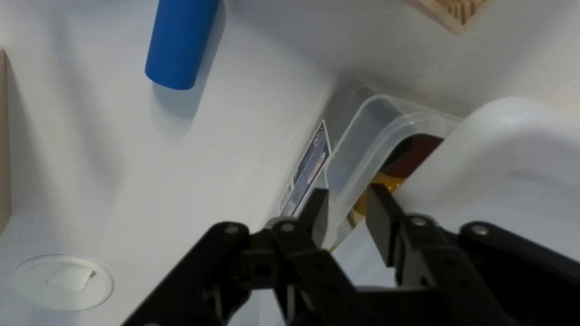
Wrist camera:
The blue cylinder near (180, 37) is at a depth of 19.8 cm.
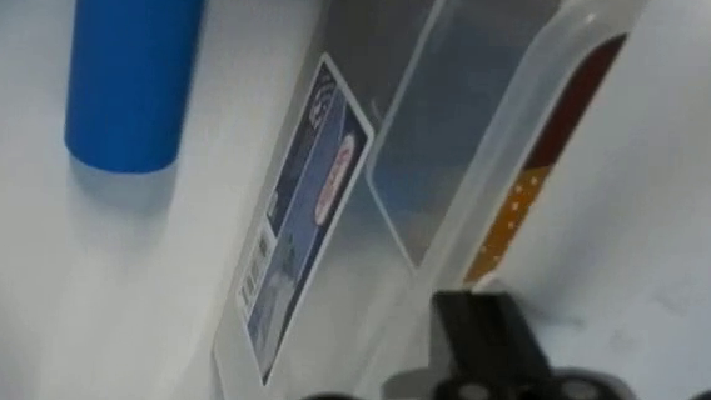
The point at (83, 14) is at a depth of 21.7 cm.
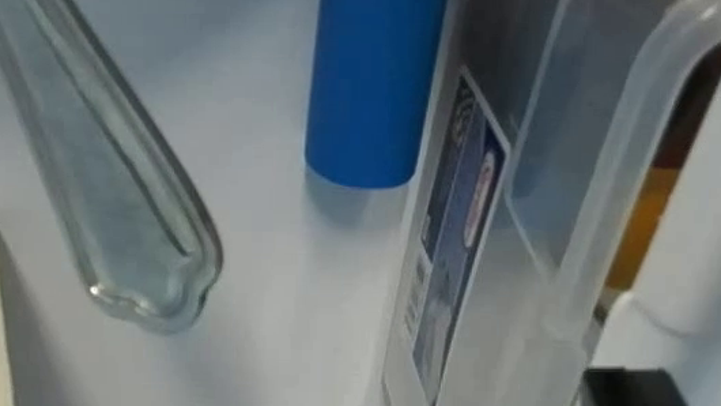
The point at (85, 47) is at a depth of 14.8 cm.
